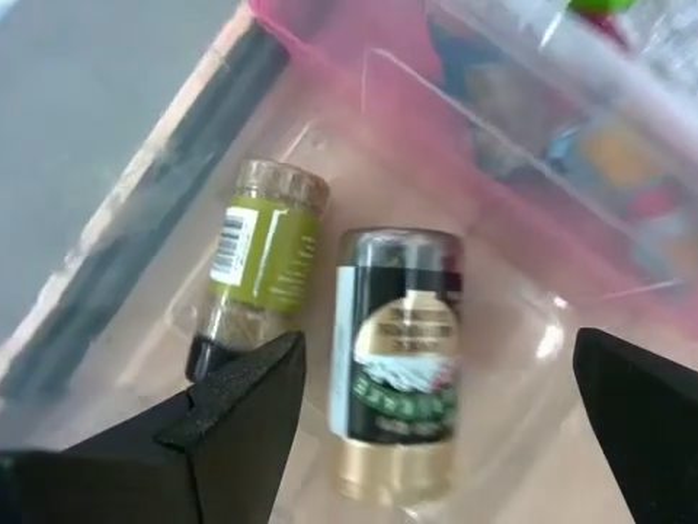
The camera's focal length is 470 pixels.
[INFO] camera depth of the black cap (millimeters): 216
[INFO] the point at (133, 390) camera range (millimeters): 267
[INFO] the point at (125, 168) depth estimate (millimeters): 275
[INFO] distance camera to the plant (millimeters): Not found
